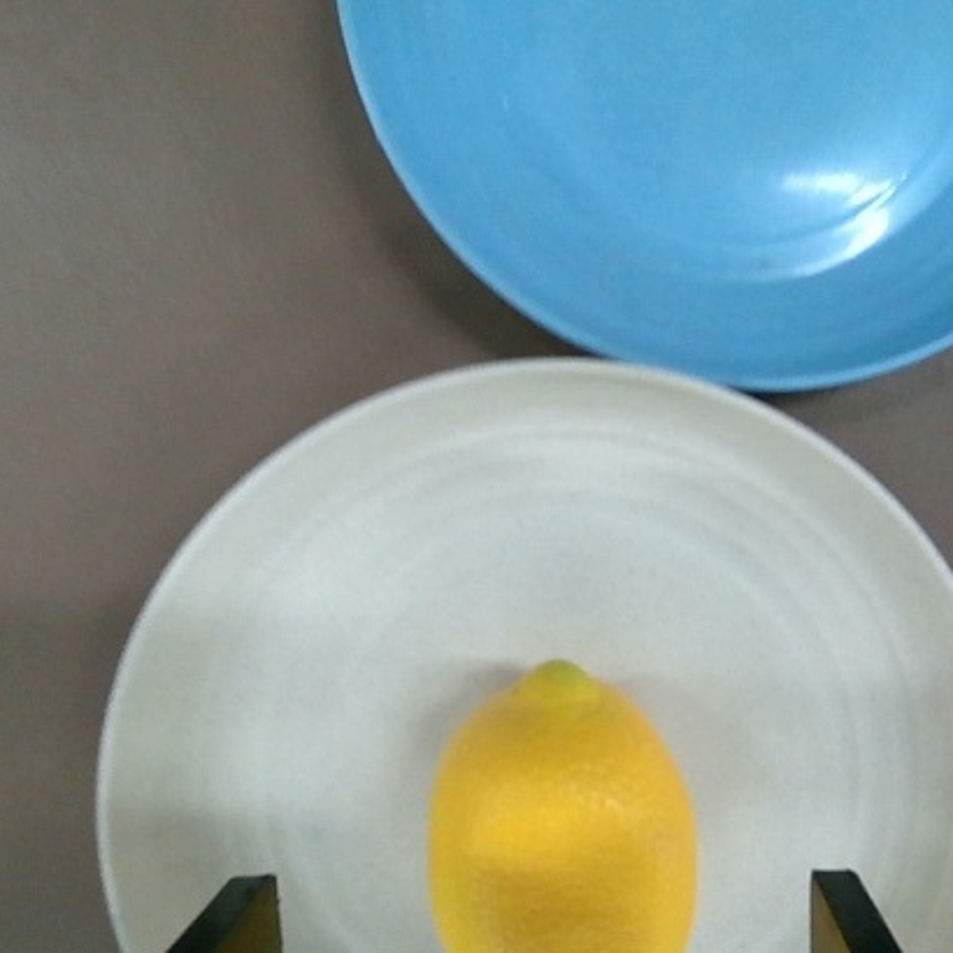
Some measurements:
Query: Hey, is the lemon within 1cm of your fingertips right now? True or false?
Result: False.
